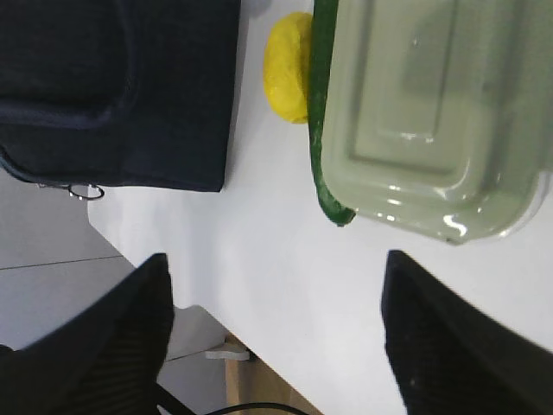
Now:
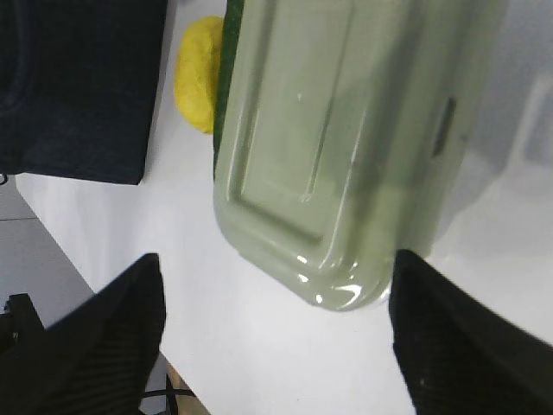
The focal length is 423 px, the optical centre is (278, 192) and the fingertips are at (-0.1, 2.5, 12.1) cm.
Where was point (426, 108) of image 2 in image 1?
out of view
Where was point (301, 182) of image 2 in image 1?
[423, 123]
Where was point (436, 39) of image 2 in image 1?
out of view
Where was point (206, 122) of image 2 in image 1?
[297, 110]
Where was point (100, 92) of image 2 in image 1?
[187, 101]
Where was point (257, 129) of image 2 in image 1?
[367, 87]
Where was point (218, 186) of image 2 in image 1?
[327, 152]
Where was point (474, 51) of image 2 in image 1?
out of view
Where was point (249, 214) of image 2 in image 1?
[365, 168]
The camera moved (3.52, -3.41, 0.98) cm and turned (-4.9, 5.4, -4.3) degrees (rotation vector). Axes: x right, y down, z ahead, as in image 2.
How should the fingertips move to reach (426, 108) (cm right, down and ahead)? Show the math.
In image 1: out of view, so can't triangulate
Estimated depth ≈ 12.8 cm
Right of the camera = (x - centre x) × depth / focal length = (426 - 278) × 12.8 / 423 = 4.5 cm
Down from the camera = (y - centre y) × depth / focal length = (108 - 192) × 12.8 / 423 = -2.5 cm
Offset = (right, down, depth) - fingertips = (4.5, -2.5, 12.8) - (-0.1, 2.5, 12.1) = (4.6, -5.0, 0.7) cm
Between the fingers? no
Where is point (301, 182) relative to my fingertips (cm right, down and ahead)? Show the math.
In image 1: (423, 123)
Lens distortion: small
With the camera's turn undone = (423, 123) rotated by (4.9, -5.4, 4.3) degrees = (388, 97)
Parallax in x = 388 - 301 = 87 px
Pixels from centre = 388 - 278 = 110 px
Depth = (focal length × move right - pixels from centre × move ahead) / parallax = (423 × 3.52 - 110 × 0.98) / 87 = (1488.96 - 107.8) / 87 = 1381.16 / 87 = 15.9 cm
Right of the camera = (x - centre x) × depth / focal length = (301 - 278) × 15.9 / 423 = 0.9 cm
Down from the camera = (y - centre y) × depth / focal length = (182 - 192) × 15.9 / 423 = -0.4 cm
Offset = (right, down, depth) - fingertips = (0.9, -0.4, 15.9) - (-0.1, 2.5, 12.1) = (1.0, -2.9, 3.8) cm
Between the fingers? no
